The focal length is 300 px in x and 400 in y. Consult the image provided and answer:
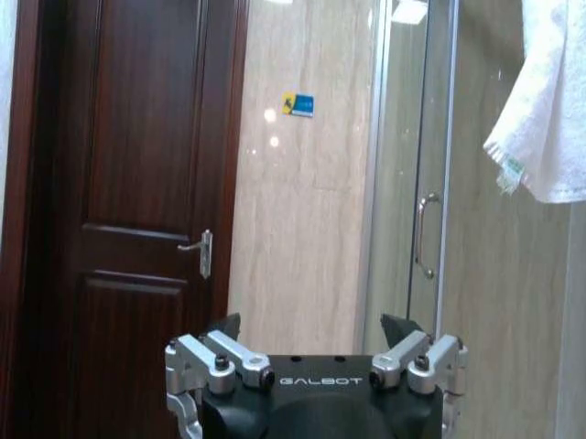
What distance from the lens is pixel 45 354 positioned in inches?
46.56

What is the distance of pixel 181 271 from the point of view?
1226mm

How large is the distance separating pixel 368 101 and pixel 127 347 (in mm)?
1229

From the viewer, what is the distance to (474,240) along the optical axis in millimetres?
1159

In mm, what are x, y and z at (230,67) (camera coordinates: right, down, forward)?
(-246, -451, 1135)

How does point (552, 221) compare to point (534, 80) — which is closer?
point (534, 80)

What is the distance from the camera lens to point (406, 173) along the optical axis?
1.124 meters

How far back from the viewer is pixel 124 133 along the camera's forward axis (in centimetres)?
121.0

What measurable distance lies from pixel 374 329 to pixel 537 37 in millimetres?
866

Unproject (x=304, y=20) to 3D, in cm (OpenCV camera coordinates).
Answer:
(3.9, -60.1, 116.5)

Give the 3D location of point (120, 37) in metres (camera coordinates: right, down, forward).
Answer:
(-0.711, -0.571, 1.208)

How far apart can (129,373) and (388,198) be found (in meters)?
1.173

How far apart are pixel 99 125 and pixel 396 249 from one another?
1.242 meters

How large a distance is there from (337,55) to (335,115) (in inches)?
7.11

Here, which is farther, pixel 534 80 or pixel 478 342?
pixel 478 342

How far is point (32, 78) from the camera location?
3.514ft

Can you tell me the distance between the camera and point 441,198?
717mm

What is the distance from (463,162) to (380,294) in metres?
0.509

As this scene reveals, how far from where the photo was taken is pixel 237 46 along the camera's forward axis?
1.130 meters

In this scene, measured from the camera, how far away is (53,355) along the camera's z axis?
118.6 centimetres
